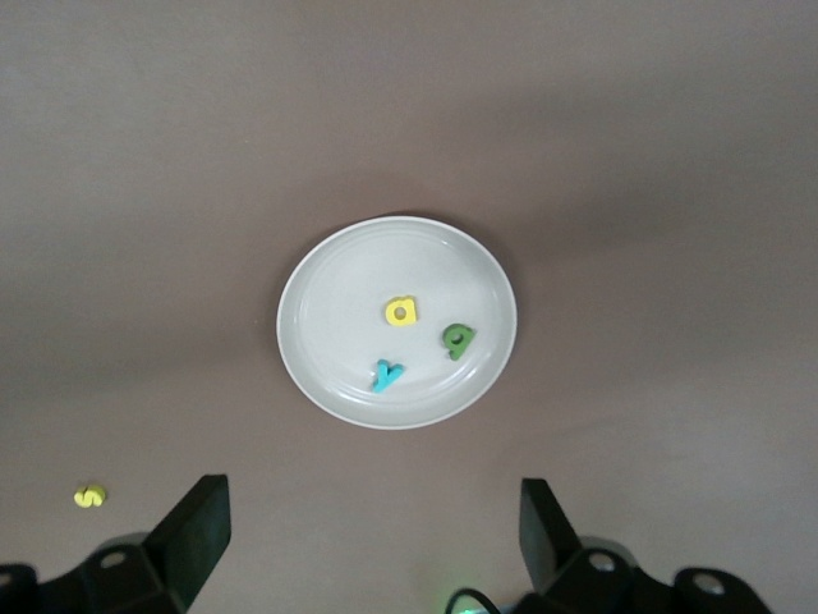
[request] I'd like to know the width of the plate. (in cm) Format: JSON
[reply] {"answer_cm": 19.7}
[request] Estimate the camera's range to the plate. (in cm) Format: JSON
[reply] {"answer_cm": 44.6}
